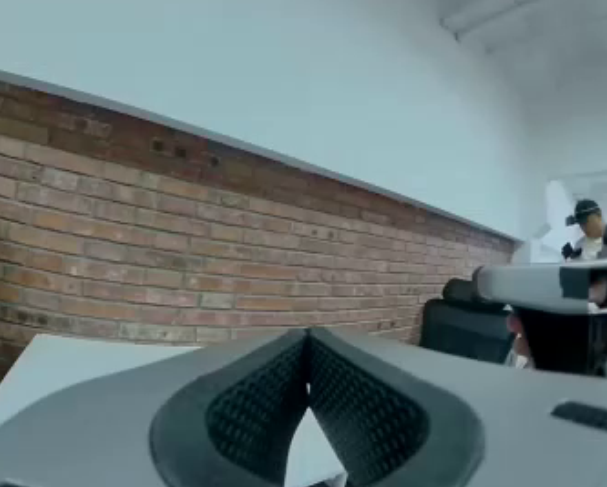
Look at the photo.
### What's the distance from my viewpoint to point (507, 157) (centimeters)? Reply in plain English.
Seen from the camera, point (507, 157) lies at a depth of 206.6 cm.

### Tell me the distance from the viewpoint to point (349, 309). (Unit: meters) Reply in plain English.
The camera is separated from point (349, 309) by 1.234 m.

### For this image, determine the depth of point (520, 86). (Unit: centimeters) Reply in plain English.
The distance from the camera to point (520, 86) is 225.5 cm.

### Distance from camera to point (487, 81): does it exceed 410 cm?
no

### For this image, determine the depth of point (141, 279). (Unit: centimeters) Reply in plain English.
Point (141, 279) has a depth from the camera of 76.9 cm.

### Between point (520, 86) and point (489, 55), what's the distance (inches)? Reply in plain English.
The 3D distance between point (520, 86) and point (489, 55) comes to 29.8 in.

